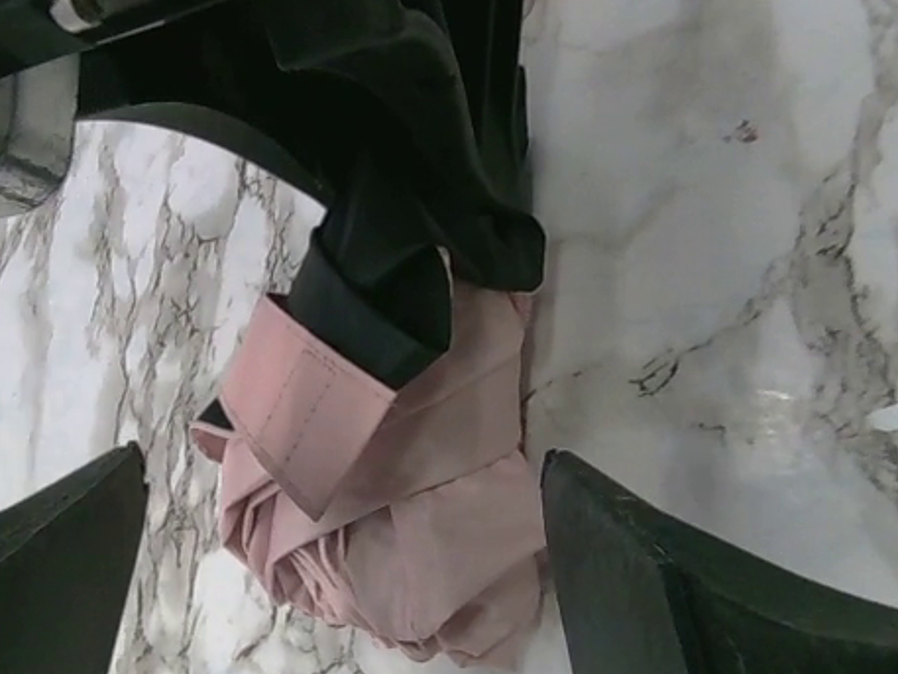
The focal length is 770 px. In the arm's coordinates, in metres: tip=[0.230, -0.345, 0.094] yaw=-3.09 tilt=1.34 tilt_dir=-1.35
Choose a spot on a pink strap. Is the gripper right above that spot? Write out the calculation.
Pink strap: pixel (307, 409)
Spot straight below the gripper: (432, 504)
Offset right in the picture ≈ -0.013 m
Offset up in the picture ≈ 0.017 m
Picture right, in the arm's axes = (cos(yaw), sin(yaw)) = (cos(-3.09), sin(-3.09)) = (-0.999, -0.052)
Picture up, in the arm's axes = (-sin(yaw), cos(yaw)) = (0.052, -0.999)
Move = offset right × picture right + offset up × picture up = -0.013 × (-0.999, -0.052) + 0.017 × (0.052, -0.999) = (0.014, -0.016) m
New position = tip + move = (0.230, -0.345) + (0.014, -0.016) = (0.244, -0.361) m
Distance to move = √(0.014² + (-0.016)²) = 0.021 m
Lined up (within 0.02 m)? 0.021 ≥ 0.02, so no
